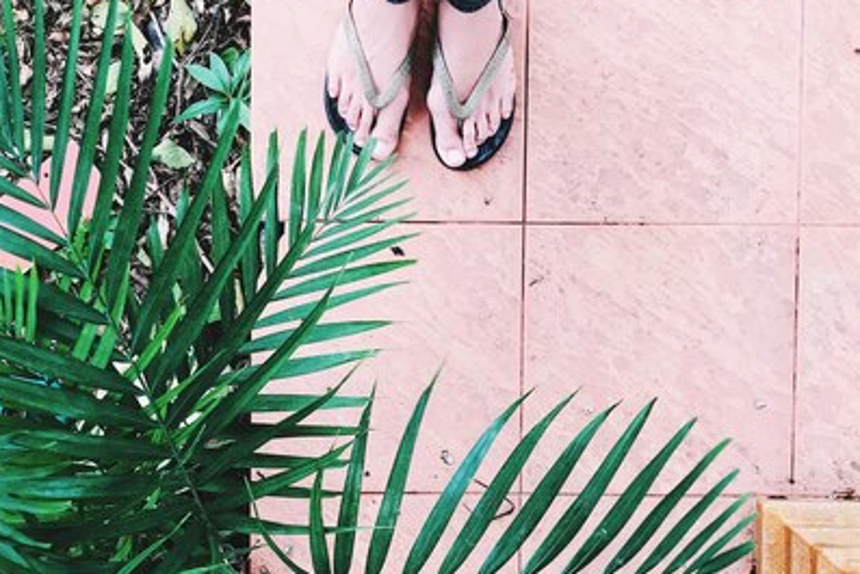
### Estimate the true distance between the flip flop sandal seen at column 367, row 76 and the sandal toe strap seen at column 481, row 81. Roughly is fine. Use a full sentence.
A string stretched from the flip flop sandal seen at column 367, row 76 to the sandal toe strap seen at column 481, row 81 would measure 14 cm.

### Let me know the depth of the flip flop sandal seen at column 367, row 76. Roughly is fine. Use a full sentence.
The z-distance from the camera to the flip flop sandal seen at column 367, row 76 is 183 cm.

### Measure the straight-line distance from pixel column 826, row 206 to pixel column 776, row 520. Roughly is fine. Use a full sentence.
The distance separating pixel column 826, row 206 and pixel column 776, row 520 is roughly 39 cm.

